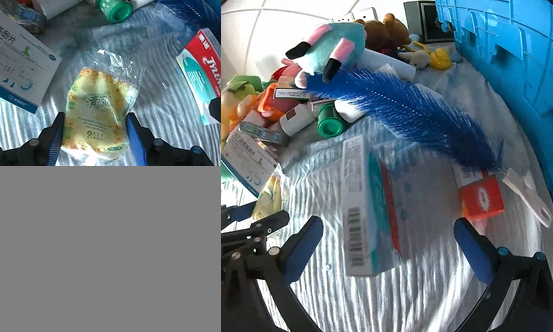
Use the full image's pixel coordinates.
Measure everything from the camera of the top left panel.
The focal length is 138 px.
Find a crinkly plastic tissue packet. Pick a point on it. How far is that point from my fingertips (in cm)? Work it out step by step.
Where the fingertips would meet: pixel (96, 115), depth: about 13.1 cm
Crinkly plastic tissue packet: pixel (96, 112), depth: about 9.6 cm
Forward = object depth - fingertip depth = 9.6 - 13.1 = -3.5 cm
Right of the fingertips: about 0.0 cm
Down from the fingertips: about -1.1 cm
Straight-line distance = sqrt(forward^2 + right^2 + down^2) = sqrt((-3.5)^2 + 0.0^2 + (-1.1)^2) = 3.7 cm
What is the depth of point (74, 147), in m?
0.087
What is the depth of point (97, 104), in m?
0.098
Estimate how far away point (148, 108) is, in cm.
20.2
